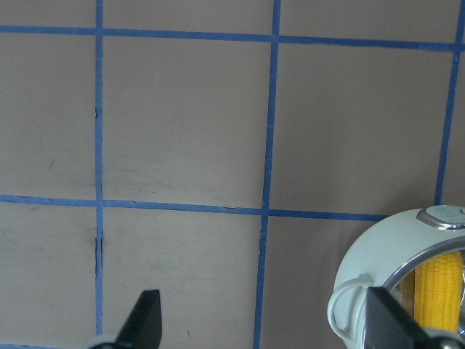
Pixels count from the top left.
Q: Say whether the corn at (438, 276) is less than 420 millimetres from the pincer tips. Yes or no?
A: Yes
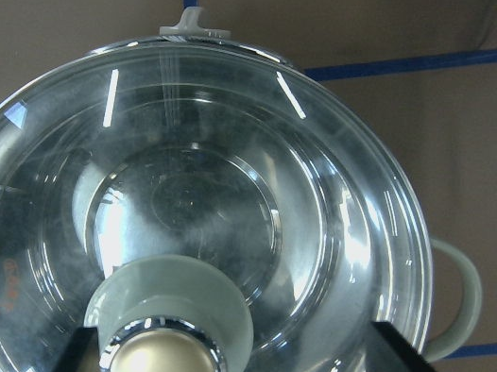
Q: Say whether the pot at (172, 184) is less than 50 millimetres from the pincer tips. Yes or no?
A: No
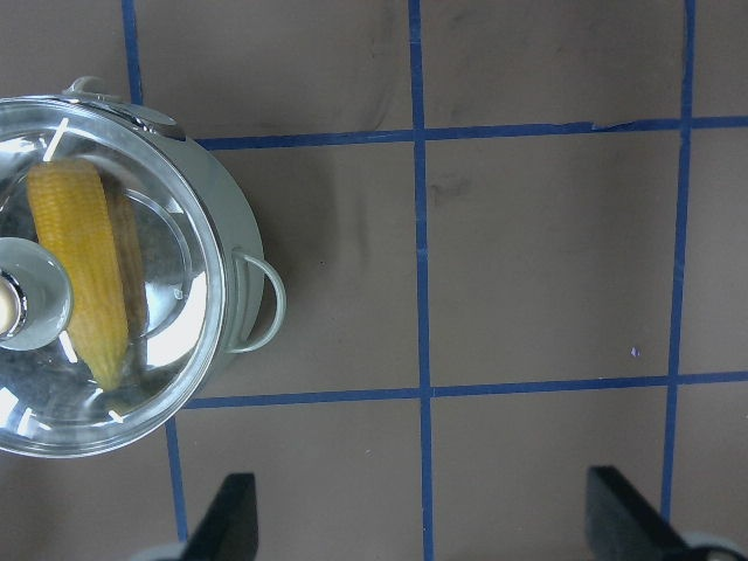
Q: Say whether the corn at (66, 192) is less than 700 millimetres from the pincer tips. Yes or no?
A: Yes
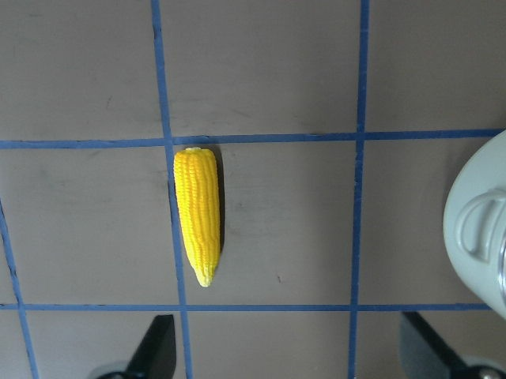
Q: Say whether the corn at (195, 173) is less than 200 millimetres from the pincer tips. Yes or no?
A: No
